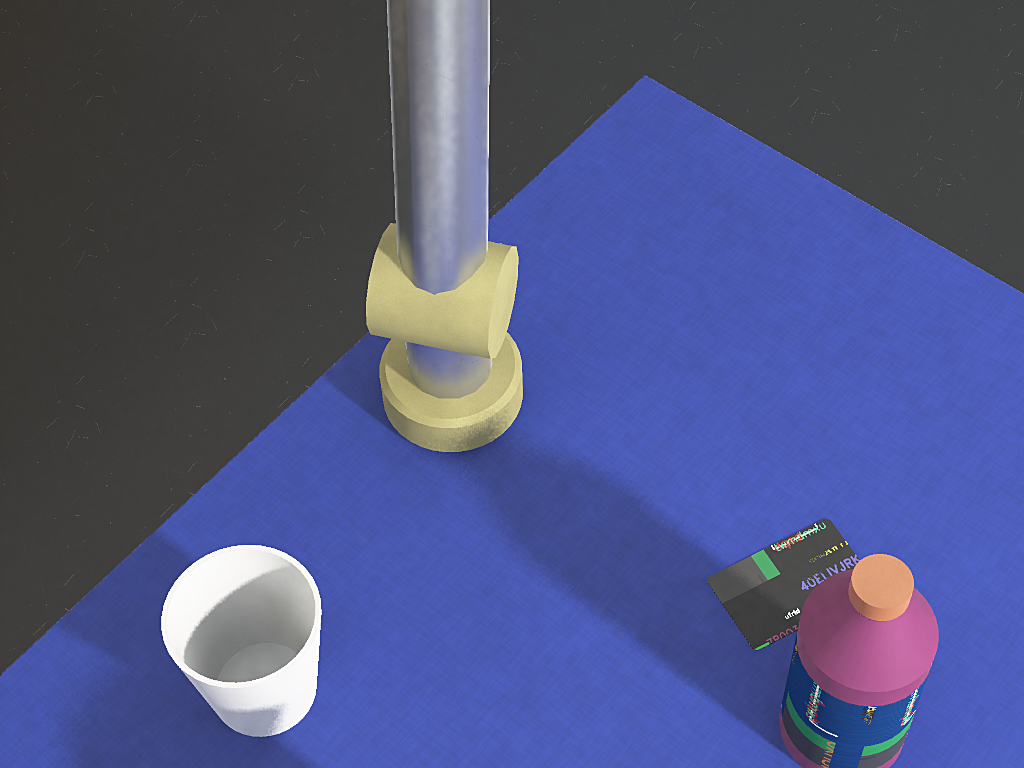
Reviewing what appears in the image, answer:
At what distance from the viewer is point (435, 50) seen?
0.936 m

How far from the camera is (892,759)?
1.027 meters

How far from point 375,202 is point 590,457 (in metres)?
1.256

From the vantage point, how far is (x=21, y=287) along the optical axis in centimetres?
229.9

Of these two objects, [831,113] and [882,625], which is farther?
[831,113]

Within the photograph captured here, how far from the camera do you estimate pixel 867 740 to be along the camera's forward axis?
3.226ft

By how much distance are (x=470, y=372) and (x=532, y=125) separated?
134.5 cm

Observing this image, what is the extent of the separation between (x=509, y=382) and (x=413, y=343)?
7.2cm

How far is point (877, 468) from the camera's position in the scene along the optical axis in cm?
114.4

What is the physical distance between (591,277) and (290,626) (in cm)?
32.1

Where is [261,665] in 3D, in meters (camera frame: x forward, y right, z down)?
(1.076, -0.143, 0.161)

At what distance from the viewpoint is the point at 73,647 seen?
1.090 meters

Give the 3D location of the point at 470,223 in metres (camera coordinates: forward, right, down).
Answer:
(1.027, -0.023, -0.088)

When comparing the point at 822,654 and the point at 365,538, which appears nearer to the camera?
the point at 822,654

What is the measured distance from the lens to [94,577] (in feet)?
6.783

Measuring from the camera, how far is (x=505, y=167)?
7.832ft

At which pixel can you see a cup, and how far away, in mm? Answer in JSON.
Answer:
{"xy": [247, 636], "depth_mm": 1077}

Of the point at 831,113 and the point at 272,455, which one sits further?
the point at 831,113
